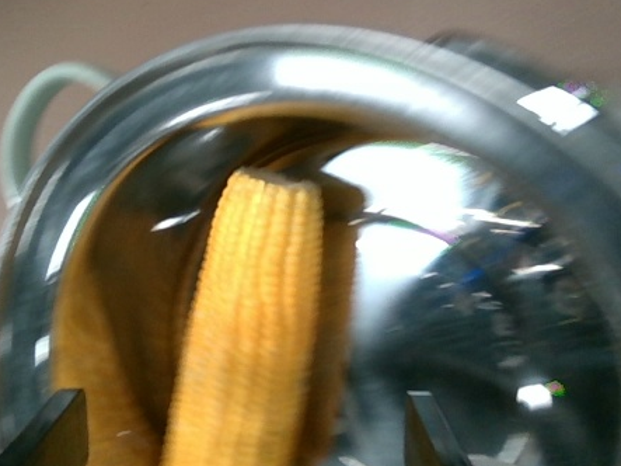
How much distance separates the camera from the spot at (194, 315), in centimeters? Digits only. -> 20.7
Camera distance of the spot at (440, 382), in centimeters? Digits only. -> 23.0
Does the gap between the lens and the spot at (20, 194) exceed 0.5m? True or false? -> false
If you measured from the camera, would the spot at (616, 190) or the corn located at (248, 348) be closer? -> spot at (616, 190)
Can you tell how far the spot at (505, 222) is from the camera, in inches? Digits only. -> 8.3
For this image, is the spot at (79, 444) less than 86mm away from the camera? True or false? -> false
